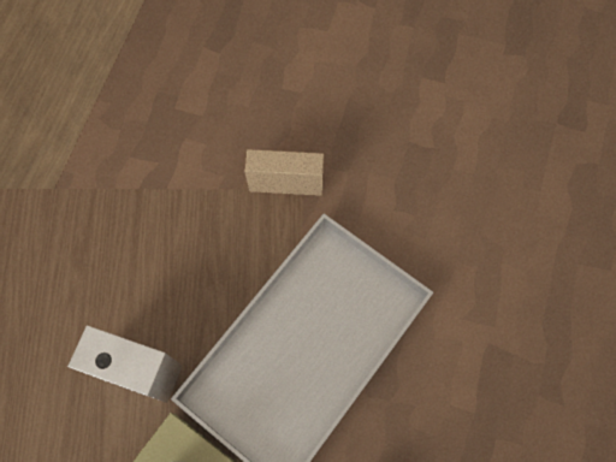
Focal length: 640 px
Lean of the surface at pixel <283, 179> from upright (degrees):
0°
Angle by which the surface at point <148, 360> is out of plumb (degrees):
90°
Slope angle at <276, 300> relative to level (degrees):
0°
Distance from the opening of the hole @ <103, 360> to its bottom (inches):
1 inch
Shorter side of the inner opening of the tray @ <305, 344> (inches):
4 inches
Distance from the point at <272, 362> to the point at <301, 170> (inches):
7 inches
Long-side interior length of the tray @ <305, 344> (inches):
8 inches
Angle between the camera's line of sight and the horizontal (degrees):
70°
